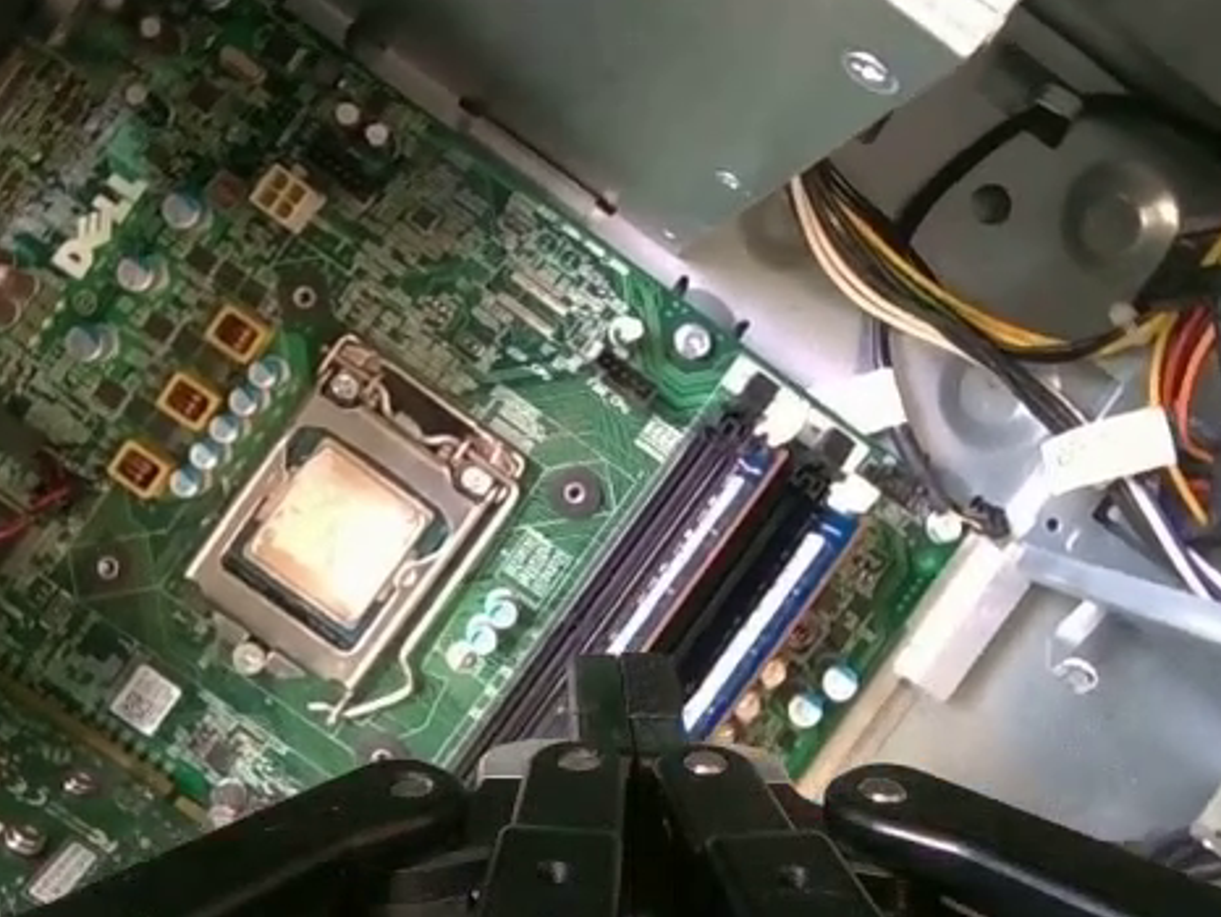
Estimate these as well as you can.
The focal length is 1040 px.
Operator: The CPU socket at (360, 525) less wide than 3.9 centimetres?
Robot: no
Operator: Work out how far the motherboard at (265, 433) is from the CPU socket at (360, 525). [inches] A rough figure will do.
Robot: 1 inch
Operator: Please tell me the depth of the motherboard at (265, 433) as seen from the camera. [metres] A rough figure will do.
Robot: 0.23 metres
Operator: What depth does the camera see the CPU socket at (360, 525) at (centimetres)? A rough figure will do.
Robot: 23 centimetres
